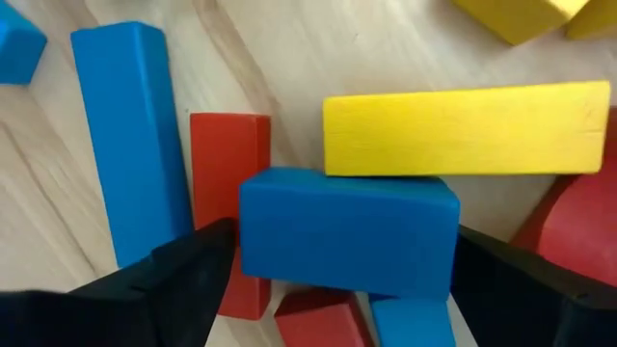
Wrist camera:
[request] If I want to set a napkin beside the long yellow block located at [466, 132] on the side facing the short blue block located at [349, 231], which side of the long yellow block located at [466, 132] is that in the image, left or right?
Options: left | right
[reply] left
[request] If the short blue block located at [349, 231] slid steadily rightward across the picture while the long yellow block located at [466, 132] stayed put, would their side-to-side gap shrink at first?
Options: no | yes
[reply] yes
